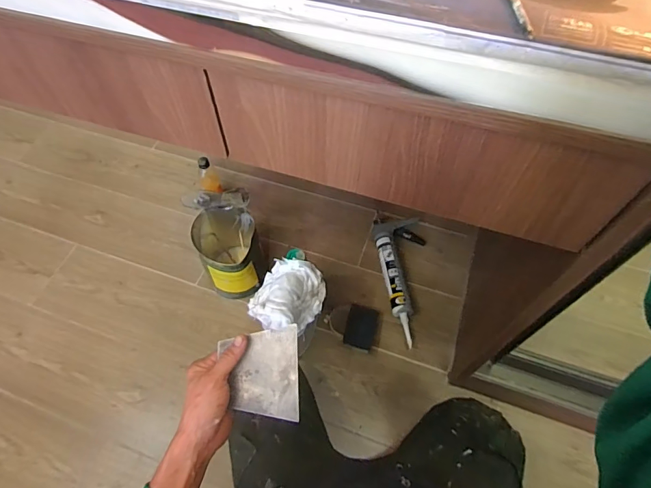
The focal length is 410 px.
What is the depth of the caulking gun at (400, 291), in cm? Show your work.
Edge pixels: (378, 219), (411, 349)
Physical size ≈ 35.6 cm
Apparent size = √((411 - 378)² + (349 - 219)²) = 134 px
Distance from the camera = focal length × physical size / apparent size = 410 × 35.6 / 134 = 108.9 cm
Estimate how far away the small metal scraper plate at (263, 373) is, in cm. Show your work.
Edge pixels: (292, 324), (292, 422)
Physical size ≈ 11.5 cm
Apparent size = 422 - 324 = 98 px
Distance from the camera = focal length × physical size / apparent size = 410 × 11.5 / 98 = 48.1 cm
